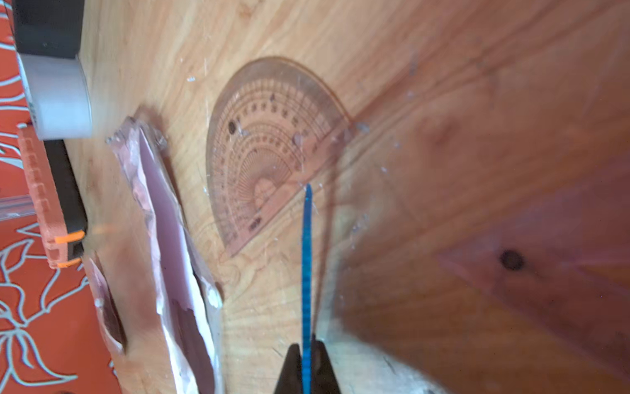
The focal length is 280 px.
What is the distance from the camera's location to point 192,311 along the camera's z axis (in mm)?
192

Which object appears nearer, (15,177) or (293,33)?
(293,33)

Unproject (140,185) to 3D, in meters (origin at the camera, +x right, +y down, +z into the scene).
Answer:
(-0.129, -0.008, 0.202)

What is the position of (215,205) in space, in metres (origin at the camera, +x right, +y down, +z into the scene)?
(-0.054, 0.004, 0.148)

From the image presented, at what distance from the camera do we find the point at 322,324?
108 mm

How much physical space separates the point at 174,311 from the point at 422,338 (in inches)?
7.24

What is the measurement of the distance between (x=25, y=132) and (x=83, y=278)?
0.39m

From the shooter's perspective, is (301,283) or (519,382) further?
(301,283)

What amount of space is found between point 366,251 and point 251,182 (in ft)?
0.20

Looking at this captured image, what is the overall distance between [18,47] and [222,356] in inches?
12.91

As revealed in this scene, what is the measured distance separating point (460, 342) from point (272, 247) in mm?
76

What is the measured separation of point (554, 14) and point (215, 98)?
0.395 ft

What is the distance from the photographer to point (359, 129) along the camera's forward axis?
0.08 meters

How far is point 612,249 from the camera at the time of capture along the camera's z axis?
0.05 meters

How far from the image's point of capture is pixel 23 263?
63.5 centimetres

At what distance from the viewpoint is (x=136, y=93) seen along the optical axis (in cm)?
20.0

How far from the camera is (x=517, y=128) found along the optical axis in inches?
2.24

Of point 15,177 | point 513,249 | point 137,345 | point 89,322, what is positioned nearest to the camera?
point 513,249

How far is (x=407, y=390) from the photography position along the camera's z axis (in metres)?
0.09

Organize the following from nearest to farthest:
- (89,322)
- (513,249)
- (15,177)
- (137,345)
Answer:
(513,249), (137,345), (15,177), (89,322)

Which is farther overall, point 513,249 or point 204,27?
point 204,27

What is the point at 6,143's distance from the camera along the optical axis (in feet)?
1.63

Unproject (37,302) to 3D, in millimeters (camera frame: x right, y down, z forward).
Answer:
(-645, 228, 627)
